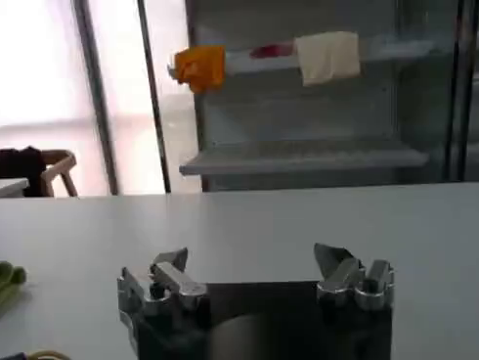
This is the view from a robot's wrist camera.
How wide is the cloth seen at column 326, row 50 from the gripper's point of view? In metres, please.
0.190 metres

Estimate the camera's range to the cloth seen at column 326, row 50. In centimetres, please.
106.0 centimetres

